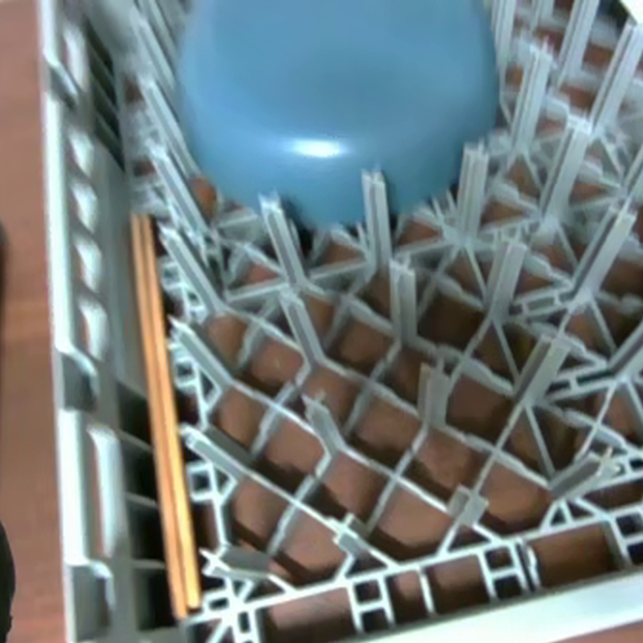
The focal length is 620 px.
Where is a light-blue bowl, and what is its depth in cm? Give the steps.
Location: (335, 88)
Edges: (180, 113), (496, 113)
Size in the image = 496 - 180 = 316 px
Real size ~ 17.9 cm
Distance = focal length * real size / size in the image = 620 * 17.9 / 316 = 35.1 cm
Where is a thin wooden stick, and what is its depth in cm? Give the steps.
Location: (161, 402)
Edges: (136, 219), (188, 614)
Size in the image = sqrt((188 - 136)**2 + (614 - 219)**2) = 398 px
Real size ~ 23.7 cm
Distance = focal length * real size / size in the image = 620 * 23.7 / 398 = 36.9 cm
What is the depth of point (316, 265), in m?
0.39
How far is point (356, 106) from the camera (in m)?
0.32
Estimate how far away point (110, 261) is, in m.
0.35
